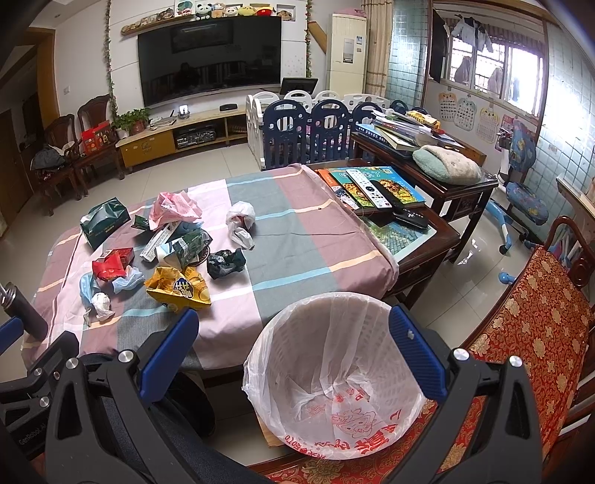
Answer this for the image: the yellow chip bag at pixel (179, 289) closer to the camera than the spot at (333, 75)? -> yes
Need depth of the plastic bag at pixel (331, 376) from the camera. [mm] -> 452mm
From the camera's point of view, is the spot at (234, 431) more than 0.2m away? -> yes
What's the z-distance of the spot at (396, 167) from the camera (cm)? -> 75.2cm
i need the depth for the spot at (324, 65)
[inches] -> 94.1in
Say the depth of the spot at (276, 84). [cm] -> 233.7cm
